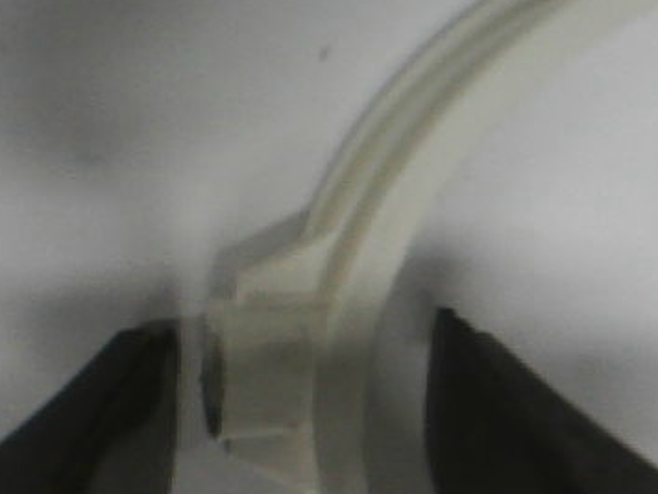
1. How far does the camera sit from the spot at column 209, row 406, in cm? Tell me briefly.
Looks like 12.2 centimetres.
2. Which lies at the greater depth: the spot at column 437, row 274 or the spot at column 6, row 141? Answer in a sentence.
The spot at column 437, row 274 is more distant.
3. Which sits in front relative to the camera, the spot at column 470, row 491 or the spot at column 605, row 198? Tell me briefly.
The spot at column 470, row 491, I think.
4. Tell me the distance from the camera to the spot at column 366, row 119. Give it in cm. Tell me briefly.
Around 12.3 centimetres.
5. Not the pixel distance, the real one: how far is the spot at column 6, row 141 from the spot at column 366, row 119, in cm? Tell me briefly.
Best guess: 4.7 centimetres.
